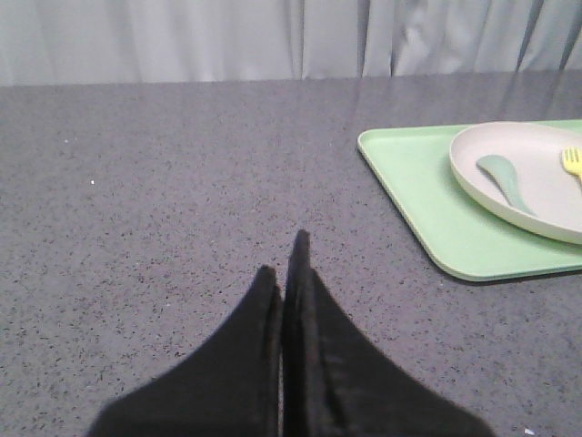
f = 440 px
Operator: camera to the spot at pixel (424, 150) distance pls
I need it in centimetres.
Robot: I'd say 56.3 cm.
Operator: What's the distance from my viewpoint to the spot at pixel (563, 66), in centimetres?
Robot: Estimated at 87.8 cm.
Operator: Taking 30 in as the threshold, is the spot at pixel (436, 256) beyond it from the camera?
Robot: no
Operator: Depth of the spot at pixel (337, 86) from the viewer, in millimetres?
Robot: 742 mm or so.
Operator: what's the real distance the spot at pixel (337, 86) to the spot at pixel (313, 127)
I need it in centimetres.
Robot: Around 16.0 cm.
